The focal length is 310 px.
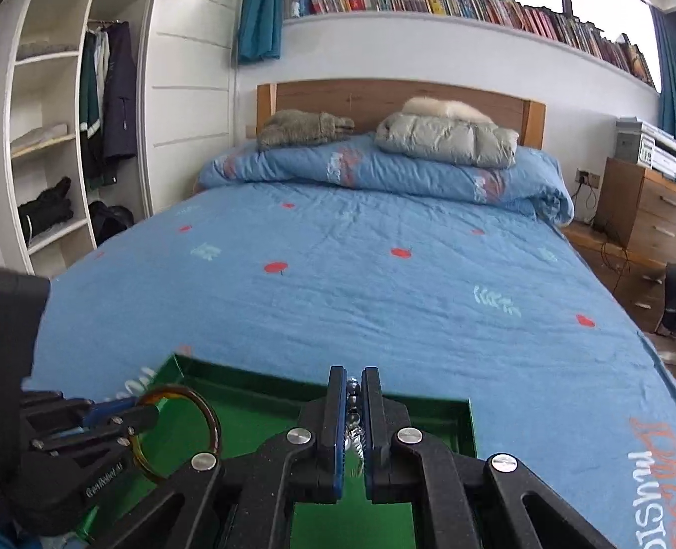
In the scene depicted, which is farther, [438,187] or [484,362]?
[438,187]

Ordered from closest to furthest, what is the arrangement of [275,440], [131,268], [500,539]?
[500,539] → [275,440] → [131,268]

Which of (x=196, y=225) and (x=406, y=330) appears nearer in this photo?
(x=406, y=330)

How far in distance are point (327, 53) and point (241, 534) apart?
1.87m

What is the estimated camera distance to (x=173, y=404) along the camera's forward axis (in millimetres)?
262

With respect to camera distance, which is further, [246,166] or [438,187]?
[246,166]

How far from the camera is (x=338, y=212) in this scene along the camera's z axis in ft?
2.84

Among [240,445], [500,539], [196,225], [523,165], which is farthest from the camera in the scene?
[523,165]

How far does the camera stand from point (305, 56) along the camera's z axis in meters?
1.43

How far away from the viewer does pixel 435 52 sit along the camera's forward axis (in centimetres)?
123.6

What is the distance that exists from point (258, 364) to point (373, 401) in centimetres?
25.9

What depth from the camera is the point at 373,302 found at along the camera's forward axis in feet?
1.48

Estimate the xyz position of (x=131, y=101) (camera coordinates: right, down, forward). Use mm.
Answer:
(-950, -807, 1001)

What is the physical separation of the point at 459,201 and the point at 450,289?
2.229ft

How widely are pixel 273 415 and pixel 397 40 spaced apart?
1749 mm

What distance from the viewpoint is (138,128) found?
1.09 meters

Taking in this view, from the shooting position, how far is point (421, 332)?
389 mm

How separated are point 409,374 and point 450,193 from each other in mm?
889

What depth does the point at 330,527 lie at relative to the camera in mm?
165

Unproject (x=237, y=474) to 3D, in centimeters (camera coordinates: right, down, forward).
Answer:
(-2.7, 5.1, 6.4)

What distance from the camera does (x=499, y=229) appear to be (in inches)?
32.92

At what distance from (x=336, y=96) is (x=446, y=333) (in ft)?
4.90

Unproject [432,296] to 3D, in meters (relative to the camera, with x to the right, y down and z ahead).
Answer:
(0.149, 0.034, 0.471)
